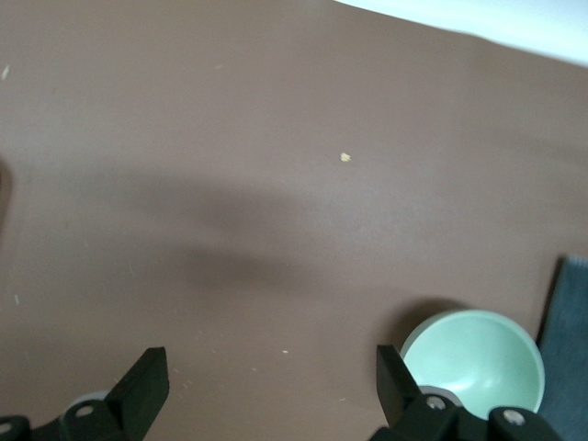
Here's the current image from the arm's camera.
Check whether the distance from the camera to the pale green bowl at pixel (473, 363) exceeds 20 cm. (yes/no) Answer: Yes.
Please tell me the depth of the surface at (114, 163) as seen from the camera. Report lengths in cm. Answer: About 36.8 cm.
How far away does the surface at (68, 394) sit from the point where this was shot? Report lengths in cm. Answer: About 37.8 cm.
